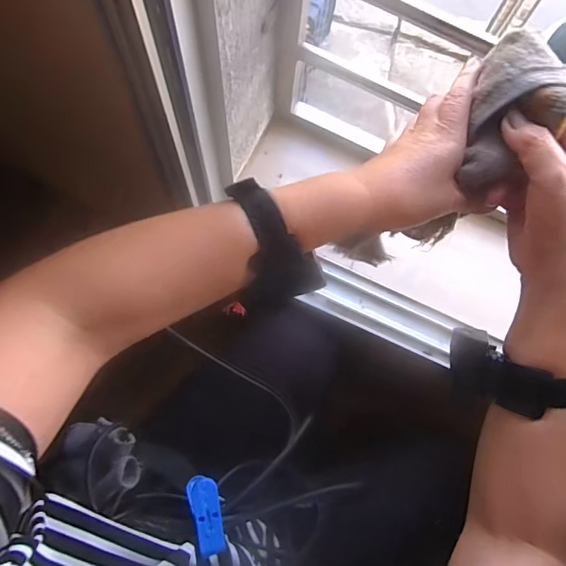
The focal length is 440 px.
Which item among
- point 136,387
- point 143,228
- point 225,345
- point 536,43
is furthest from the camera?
point 136,387

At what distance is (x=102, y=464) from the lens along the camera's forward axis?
398mm

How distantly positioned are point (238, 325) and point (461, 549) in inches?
12.35

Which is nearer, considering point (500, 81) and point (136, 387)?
point (500, 81)

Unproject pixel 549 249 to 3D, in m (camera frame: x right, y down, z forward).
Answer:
(0.188, -0.023, 0.295)

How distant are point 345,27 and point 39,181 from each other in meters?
2.11

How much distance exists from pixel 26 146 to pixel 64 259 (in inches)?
18.19

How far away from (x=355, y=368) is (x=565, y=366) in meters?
0.27

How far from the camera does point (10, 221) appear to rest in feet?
2.12

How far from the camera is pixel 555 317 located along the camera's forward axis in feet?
0.97

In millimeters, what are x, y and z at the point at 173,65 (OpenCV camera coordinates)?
(-75, -151, 324)

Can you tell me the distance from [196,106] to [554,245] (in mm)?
299

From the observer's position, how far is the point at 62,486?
0.44 meters

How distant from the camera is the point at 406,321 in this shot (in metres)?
0.57

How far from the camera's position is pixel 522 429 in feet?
1.01

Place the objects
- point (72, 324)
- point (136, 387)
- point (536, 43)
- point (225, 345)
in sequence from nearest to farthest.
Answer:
point (72, 324)
point (536, 43)
point (225, 345)
point (136, 387)

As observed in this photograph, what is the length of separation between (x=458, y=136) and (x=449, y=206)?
50mm

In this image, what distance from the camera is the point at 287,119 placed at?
65.8 cm

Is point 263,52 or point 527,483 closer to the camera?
point 527,483

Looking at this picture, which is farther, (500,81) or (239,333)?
(239,333)

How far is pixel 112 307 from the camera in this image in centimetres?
26.4

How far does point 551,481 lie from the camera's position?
29.4 centimetres

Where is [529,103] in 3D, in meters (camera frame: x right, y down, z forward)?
(0.174, -0.126, 0.303)
